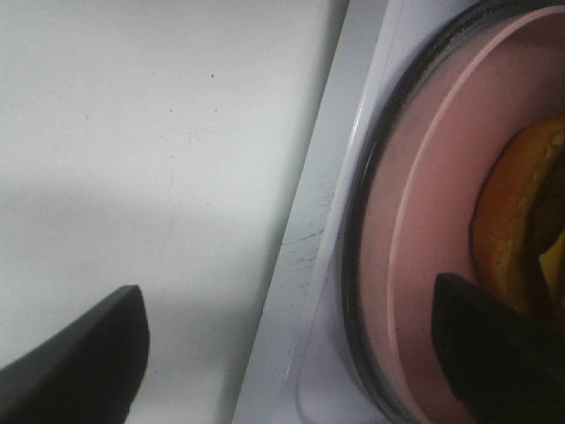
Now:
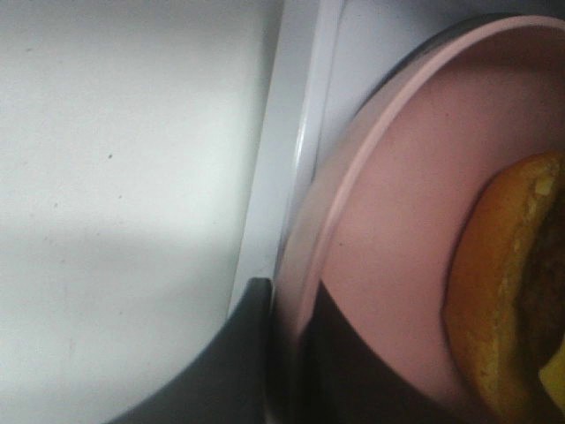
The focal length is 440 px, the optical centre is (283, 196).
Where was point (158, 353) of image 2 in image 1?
[233, 222]
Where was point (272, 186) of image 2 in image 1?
[350, 104]
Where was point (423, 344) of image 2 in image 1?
[433, 243]
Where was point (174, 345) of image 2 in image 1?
[244, 219]
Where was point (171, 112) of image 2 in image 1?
[269, 34]
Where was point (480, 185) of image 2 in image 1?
[497, 132]
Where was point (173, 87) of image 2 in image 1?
[273, 12]
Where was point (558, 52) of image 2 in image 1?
out of view
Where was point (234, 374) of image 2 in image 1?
on the gripper
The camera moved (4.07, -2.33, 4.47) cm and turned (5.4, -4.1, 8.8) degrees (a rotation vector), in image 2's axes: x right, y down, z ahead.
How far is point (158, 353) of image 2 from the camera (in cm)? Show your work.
Same point in image 1: (233, 222)
Lens distortion: small
Corrected for the turn = (233, 222) rotated by (-5.4, 4.1, -8.8) degrees = (272, 269)
Shift in x = 272 - 158 = 114 px
Pixels from centre = 272 - 283 = -11 px
Depth = (focal length * move right - pixels from centre * move ahead) / shift = (440 * 4.07 - (-11) * 4.47) / 114 = (1790.8 - (-49.17)) / 114 = 1839.97 / 114 = 16.1 cm
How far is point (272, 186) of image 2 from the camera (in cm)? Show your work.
Same point in image 1: (350, 104)
Lens distortion: small
Corrected for the turn = (350, 104) rotated by (-5.4, 4.1, -8.8) degrees = (369, 134)
Shift in x = 369 - 272 = 97 px
Pixels from centre = 369 - 283 = 86 px
Depth = (focal length * move right - pixels from centre * move ahead) / shift = (440 * 4.07 - 86 * 4.47) / 97 = (1790.8 - 384.42) / 97 = 1406.38 / 97 = 14.5 cm
